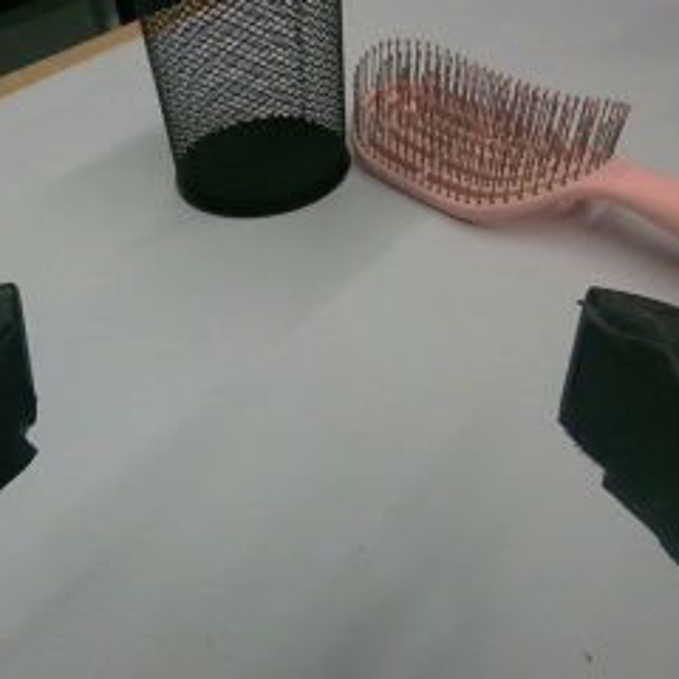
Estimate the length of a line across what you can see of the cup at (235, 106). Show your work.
Physical span: about 7.9 cm
Edges: (162, 111), (343, 101)
Span in the image = sqrt((343 - 162)^2 + (111 - 101)^2) = 181 px
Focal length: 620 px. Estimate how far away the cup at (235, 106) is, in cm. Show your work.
Depth = focal length * physical span / span in the image = 620 * 7.9 / 181 = 27.1 cm
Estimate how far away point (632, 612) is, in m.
0.136
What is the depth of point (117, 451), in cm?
18.8
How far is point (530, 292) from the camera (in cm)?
21.4
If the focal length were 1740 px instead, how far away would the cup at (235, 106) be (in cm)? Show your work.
Depth = focal length * physical span / span in the image = 1740 * 7.9 / 181 = 75.9 cm
